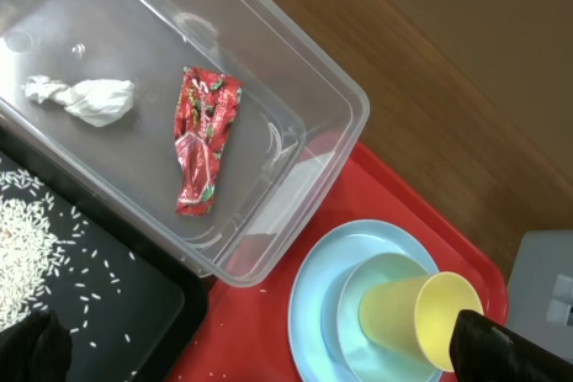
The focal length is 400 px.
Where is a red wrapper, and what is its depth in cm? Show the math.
Position in the image: (208, 100)
Endpoints: (173, 137), (223, 148)
Apparent size = sqrt((223 - 173)**2 + (148 - 137)**2) = 51 px
Actual size ~ 4.3 cm
Distance from the camera = focal length * actual size / apparent size = 400 * 4.3 / 51 = 33.7 cm
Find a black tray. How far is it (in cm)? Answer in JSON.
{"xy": [157, 309], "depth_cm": 31.9}
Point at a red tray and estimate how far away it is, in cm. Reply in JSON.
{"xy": [233, 372], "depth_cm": 33.2}
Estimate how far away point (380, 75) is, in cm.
47.2
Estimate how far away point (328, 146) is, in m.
0.326
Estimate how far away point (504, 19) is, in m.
0.567
